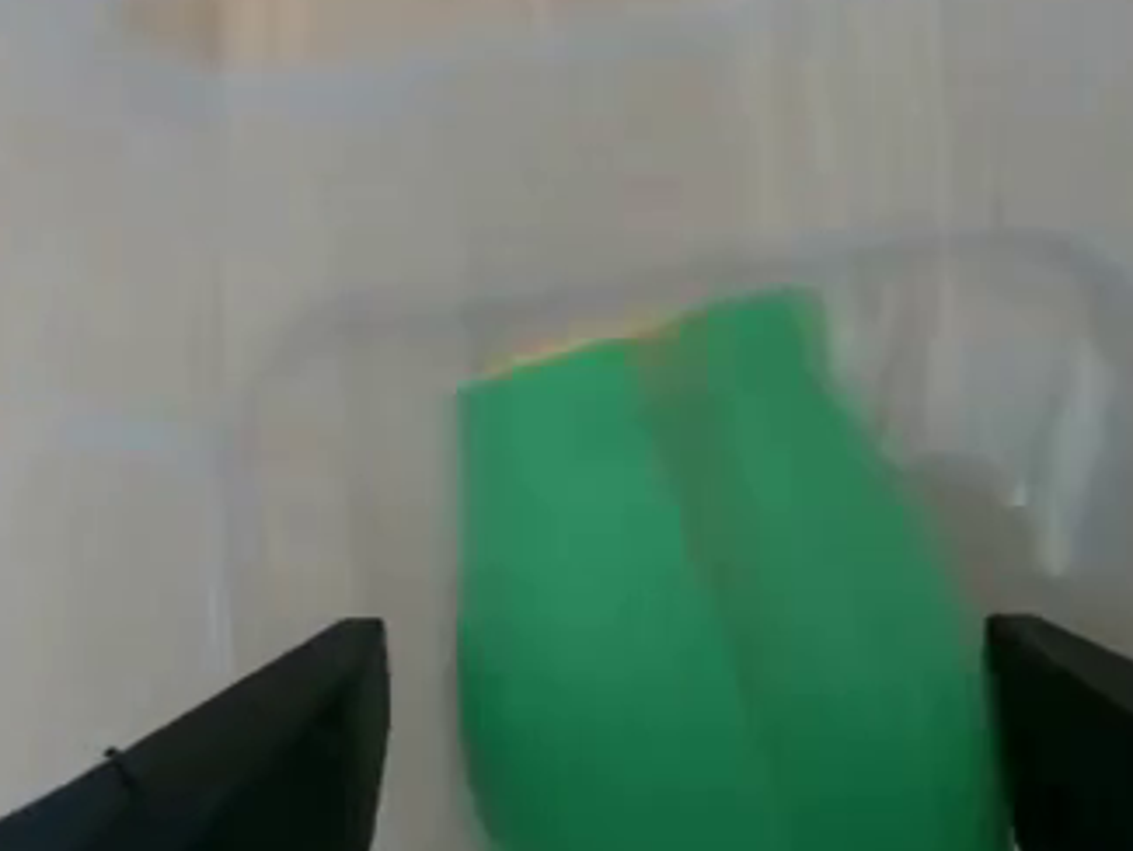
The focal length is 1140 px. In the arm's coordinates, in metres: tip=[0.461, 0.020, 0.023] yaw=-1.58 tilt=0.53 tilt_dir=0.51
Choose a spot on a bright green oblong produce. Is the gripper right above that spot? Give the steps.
Bright green oblong produce: pixel (726, 737)
Going straight down, the gripper lands at: (683, 659)
Offset right in the picture ≈ 0.005 m
Offset up in the picture ≈ -0.006 m
Picture right, in the arm's axes = (cos(yaw), sin(yaw)) = (cos(-1.58), sin(-1.58)) = (-0.009, -1.000)
Picture up, in the arm's axes = (-sin(yaw), cos(yaw)) = (1.000, -0.009)
Move = offset right · picture right + offset up · picture up = 0.005 · (-0.009, -1.000) + (-0.006) · (1.000, -0.009) = (-0.006, -0.005) m
New position = tip + move = (0.461, 0.020) + (-0.006, -0.005) = (0.455, 0.015) m
Length of the move = √((-0.006)² + (-0.005)²) = 0.008 m
Lined up (within 0.02 m)? 0.008 < 0.02, so yes
